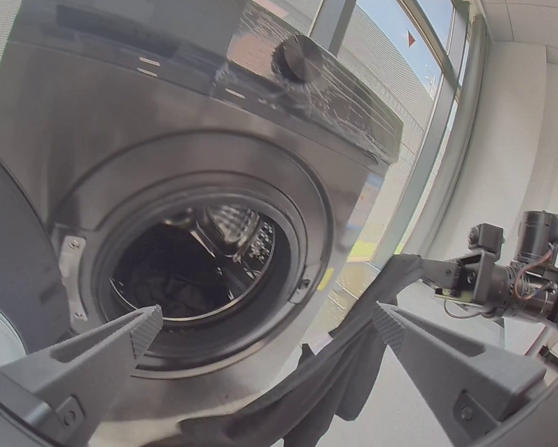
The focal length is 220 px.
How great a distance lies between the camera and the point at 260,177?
0.278m

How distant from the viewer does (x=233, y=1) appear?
15.6 centimetres

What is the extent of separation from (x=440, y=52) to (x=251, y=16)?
2.192m

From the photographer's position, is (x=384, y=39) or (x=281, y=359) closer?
(x=281, y=359)

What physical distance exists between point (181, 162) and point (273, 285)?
11.74 inches

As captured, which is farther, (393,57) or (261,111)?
(393,57)

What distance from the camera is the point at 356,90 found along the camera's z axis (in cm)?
29.1

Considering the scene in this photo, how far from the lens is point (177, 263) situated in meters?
0.514

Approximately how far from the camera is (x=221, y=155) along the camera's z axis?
0.236 metres

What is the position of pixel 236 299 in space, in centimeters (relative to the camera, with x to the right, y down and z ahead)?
(-9.1, 16.9, 48.0)

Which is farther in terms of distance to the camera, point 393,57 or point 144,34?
point 393,57

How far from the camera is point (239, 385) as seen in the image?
512 mm

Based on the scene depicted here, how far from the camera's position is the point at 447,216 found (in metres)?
1.914

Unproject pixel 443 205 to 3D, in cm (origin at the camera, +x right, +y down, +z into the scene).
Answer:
(154.7, -13.4, 183.0)

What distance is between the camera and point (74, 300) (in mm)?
211

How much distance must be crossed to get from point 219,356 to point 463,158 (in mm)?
2447

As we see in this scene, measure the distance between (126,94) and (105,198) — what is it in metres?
0.107
